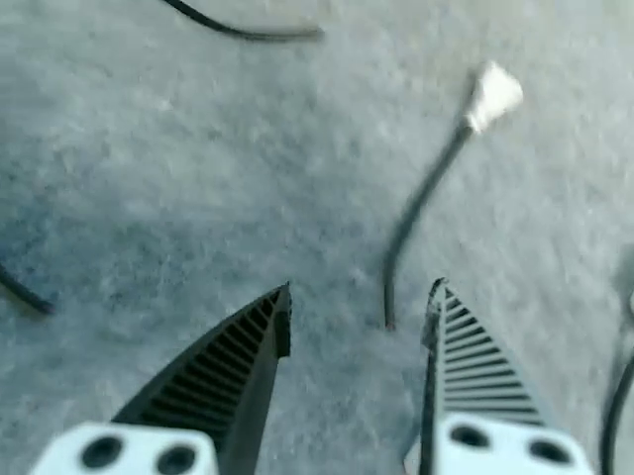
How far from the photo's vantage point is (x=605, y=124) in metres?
0.26

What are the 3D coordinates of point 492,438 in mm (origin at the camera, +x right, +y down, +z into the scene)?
(29, 33, 73)

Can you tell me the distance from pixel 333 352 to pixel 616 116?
0.706 ft

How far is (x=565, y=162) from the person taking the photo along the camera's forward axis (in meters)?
0.25

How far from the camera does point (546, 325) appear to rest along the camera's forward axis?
0.20 m

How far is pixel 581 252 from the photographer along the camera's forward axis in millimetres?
212

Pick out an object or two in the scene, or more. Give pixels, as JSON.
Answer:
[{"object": "black cord", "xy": [411, 223]}, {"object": "loose white plug", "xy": [492, 94]}]

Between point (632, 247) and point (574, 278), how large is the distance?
0.105ft

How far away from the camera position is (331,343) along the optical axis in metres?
0.22

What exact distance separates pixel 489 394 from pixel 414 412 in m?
0.11

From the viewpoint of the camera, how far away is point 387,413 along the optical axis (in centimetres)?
19.1

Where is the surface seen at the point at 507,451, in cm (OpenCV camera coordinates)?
(3.0, 3.4, 7.1)

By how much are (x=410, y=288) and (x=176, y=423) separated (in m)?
0.16

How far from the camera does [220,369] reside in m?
0.10

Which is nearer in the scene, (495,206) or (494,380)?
(494,380)

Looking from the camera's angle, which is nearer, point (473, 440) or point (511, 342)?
point (473, 440)

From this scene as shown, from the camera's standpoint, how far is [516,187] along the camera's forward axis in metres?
0.24
